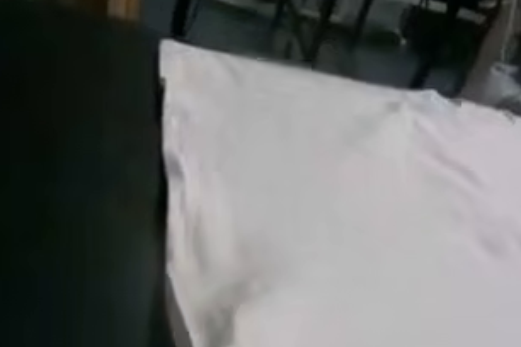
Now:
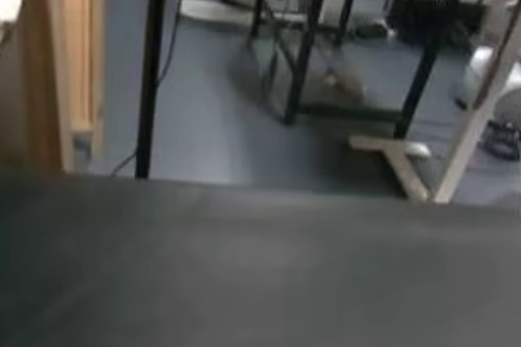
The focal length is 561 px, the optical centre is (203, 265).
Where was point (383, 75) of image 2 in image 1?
[390, 78]
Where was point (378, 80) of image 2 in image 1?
[385, 81]
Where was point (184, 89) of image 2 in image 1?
hidden
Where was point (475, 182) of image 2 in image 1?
hidden
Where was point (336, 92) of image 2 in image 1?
hidden
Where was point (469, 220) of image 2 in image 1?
[387, 89]
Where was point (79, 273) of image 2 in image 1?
[133, 60]
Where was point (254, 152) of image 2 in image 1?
hidden
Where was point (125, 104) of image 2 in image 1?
hidden
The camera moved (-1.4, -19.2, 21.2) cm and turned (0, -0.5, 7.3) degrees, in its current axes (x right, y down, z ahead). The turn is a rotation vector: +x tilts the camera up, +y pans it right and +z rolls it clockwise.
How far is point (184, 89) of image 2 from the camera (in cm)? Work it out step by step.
Same point in image 1: hidden, so can't triangulate
Depth: about 244.5 cm
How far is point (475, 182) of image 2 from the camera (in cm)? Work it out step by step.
Same point in image 1: hidden, so can't triangulate
Depth: about 216.2 cm
